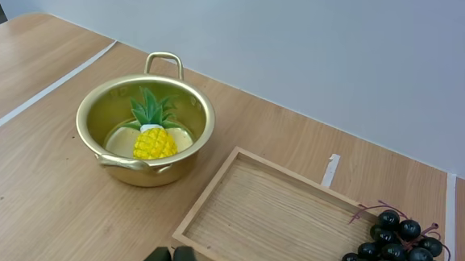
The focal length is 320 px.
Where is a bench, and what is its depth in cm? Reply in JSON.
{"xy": [29, 214], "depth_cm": 36.5}
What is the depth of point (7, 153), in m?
0.42
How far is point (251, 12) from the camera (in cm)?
44.4
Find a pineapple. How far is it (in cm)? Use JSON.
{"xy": [154, 141], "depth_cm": 37.8}
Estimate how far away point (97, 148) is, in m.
0.34
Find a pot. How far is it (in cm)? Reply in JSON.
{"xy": [155, 173], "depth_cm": 35.0}
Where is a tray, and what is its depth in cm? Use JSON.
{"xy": [271, 221], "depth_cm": 37.9}
